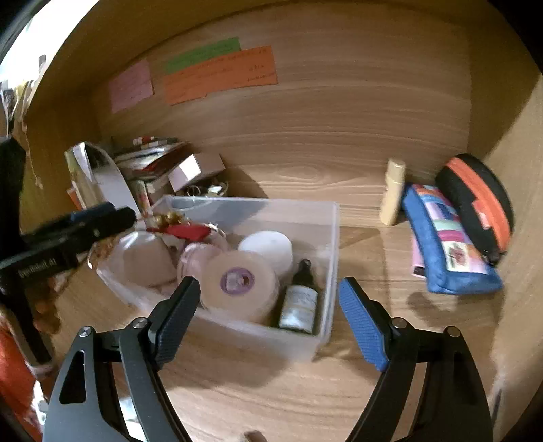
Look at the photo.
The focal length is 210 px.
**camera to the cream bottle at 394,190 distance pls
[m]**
0.253 metres from the camera.

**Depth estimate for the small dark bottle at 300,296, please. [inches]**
6.9 inches from the camera.

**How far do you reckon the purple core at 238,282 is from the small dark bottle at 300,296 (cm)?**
Close to 5.6 centimetres.

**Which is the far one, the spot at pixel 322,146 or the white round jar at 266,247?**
The spot at pixel 322,146 is deeper.

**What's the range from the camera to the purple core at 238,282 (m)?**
0.169 metres from the camera.

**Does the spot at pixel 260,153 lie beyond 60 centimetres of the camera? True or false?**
false

